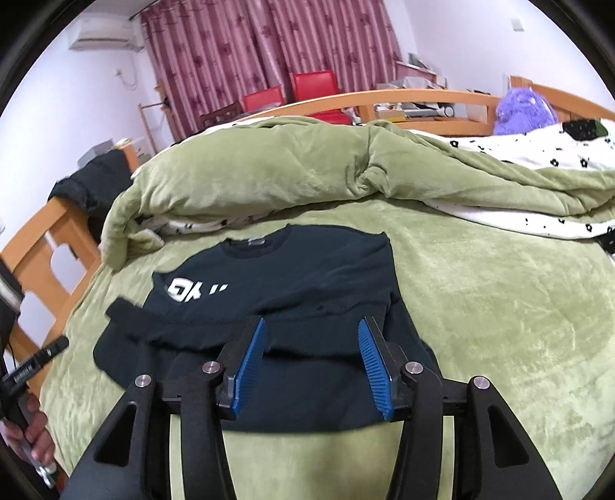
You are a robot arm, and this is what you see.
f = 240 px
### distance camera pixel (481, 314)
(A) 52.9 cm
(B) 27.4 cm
(B)

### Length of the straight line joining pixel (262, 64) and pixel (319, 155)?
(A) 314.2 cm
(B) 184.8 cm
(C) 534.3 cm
(B)

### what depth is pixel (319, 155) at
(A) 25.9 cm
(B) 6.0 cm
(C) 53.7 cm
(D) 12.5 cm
(C)

